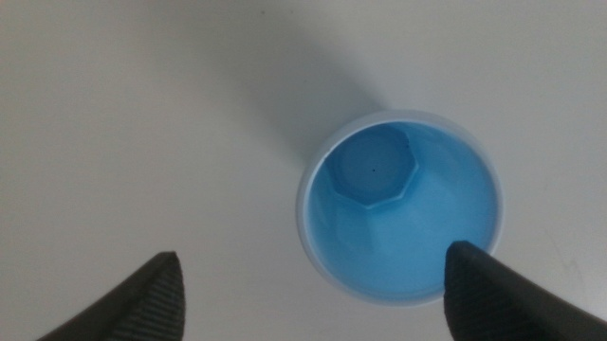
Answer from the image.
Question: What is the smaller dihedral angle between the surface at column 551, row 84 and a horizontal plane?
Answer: 0 degrees

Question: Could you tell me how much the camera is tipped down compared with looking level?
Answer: 78 degrees

